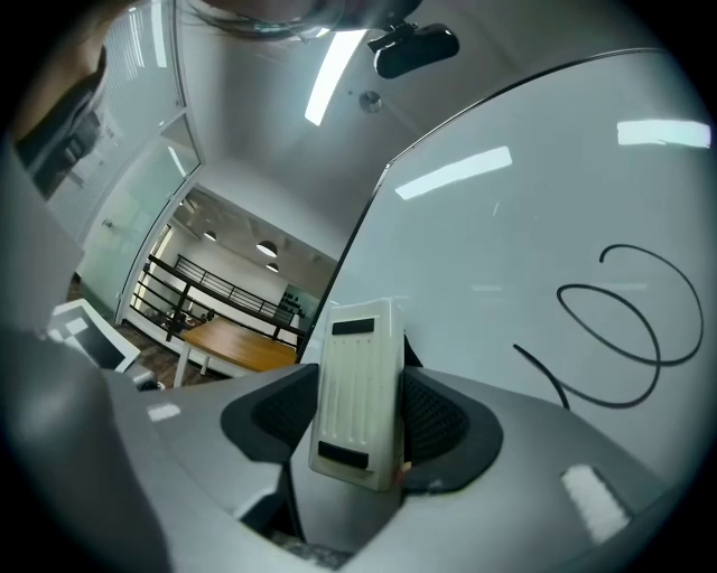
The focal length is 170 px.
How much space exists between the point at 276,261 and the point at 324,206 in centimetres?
314.2

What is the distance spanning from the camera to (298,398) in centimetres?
7.2

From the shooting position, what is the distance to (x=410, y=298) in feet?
0.472

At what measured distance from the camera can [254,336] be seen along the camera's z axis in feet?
5.233

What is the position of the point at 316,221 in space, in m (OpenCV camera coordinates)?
(-0.662, -0.967, 2.416)

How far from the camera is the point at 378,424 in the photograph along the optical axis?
0.236 ft

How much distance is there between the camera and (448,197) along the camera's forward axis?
162mm

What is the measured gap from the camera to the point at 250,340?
1.410m

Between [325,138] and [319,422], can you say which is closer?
[319,422]

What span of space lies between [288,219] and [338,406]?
2542mm

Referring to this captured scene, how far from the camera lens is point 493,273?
0.306 ft

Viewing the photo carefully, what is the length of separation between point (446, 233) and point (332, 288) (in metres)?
0.210

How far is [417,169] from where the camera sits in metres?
0.261

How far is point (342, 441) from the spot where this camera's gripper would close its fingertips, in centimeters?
4.7

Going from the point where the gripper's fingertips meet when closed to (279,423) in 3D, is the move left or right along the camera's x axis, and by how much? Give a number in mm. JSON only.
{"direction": "left", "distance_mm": 27}

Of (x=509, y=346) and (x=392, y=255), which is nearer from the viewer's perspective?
(x=509, y=346)

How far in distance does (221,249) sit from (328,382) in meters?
6.238

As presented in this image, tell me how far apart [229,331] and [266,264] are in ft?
14.037

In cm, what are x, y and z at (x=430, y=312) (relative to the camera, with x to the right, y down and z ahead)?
(5.2, 2.1, 12.0)

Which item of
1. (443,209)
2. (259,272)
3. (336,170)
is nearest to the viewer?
(443,209)

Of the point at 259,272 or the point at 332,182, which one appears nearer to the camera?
the point at 332,182

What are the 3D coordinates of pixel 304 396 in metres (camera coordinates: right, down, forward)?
(-0.029, 0.058, 0.077)

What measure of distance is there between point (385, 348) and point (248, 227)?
4639mm

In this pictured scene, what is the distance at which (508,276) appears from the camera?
0.277 ft

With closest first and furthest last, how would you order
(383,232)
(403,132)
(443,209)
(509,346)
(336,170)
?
(509,346)
(443,209)
(383,232)
(403,132)
(336,170)

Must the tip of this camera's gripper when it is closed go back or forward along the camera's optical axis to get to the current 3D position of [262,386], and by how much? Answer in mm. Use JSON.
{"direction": "back", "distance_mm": 49}

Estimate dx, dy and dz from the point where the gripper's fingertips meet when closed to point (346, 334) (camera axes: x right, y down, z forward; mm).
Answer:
(-1, -24, -7)
